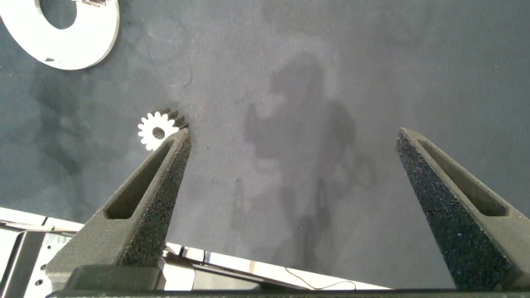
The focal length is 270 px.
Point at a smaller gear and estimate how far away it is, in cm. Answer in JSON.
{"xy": [161, 124], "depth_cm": 30.9}
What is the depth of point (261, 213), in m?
0.366
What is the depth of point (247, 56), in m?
0.306
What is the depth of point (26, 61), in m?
0.331
